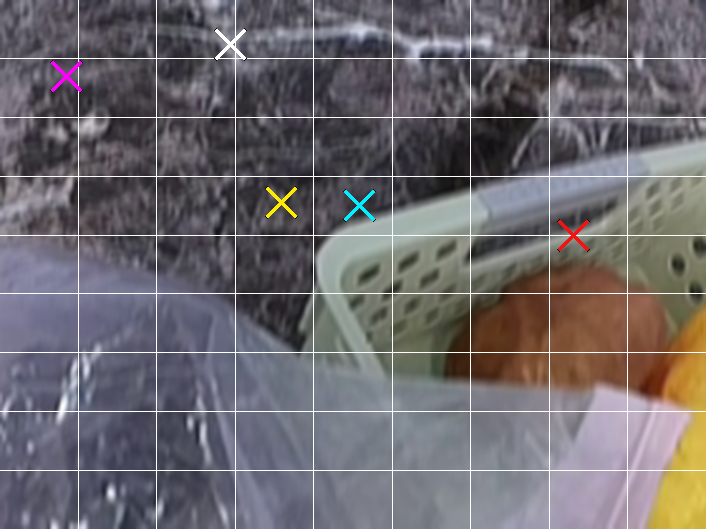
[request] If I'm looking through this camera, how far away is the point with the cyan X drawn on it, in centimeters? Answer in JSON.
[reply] {"answer_cm": 35.9}
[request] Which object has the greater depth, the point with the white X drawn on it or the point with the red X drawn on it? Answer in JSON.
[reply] {"answer": "point with the white X drawn on it"}
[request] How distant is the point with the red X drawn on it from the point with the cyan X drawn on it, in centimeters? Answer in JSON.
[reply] {"answer_cm": 9.0}
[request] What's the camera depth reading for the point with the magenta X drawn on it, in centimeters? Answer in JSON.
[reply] {"answer_cm": 34.5}
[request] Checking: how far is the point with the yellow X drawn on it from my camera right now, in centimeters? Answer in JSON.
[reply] {"answer_cm": 34.6}
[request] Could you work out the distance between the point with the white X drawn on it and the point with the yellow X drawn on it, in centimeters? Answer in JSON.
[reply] {"answer_cm": 8.9}
